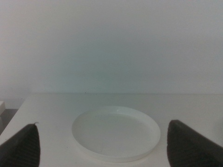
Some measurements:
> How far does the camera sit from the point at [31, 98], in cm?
61.6 cm
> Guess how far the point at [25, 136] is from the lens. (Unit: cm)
9.7 cm
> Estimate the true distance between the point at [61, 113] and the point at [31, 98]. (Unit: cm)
14.1 cm
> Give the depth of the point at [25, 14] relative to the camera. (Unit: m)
0.553 m
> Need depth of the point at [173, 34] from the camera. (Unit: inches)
23.8 in
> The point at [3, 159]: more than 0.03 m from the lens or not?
yes
